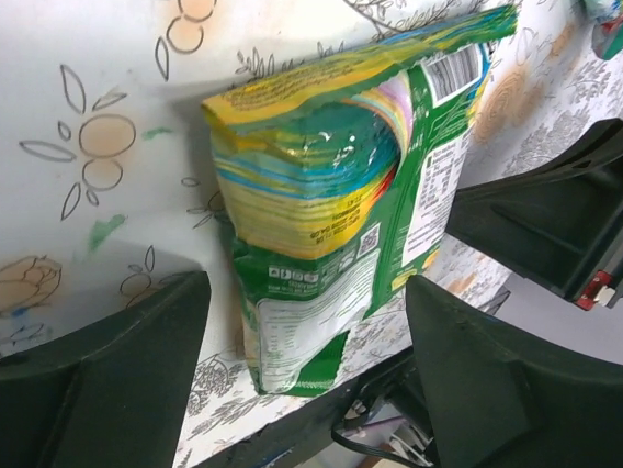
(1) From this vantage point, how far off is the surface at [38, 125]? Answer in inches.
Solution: 3.4 in.
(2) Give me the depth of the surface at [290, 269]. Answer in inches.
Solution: 5.4 in.
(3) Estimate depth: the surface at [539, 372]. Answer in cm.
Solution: 6.7 cm.
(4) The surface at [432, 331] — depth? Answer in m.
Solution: 0.118 m.
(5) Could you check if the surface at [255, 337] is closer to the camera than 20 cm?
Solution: Yes.
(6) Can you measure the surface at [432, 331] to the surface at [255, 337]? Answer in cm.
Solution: 7.2 cm.
